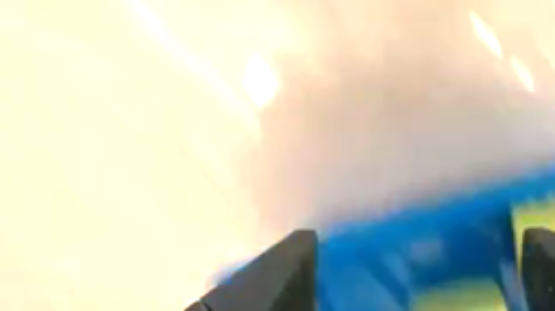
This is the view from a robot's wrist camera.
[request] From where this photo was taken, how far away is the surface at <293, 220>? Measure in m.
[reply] Approximately 0.204 m.
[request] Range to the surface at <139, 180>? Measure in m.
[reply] Approximately 0.214 m.
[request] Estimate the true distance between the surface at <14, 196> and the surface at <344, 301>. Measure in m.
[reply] Approximately 0.126 m.
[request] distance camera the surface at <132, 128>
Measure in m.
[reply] Approximately 0.211 m.
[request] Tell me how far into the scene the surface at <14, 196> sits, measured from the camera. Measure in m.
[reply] Approximately 0.225 m.
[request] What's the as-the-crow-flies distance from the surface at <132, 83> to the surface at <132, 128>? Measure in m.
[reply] Approximately 0.016 m.
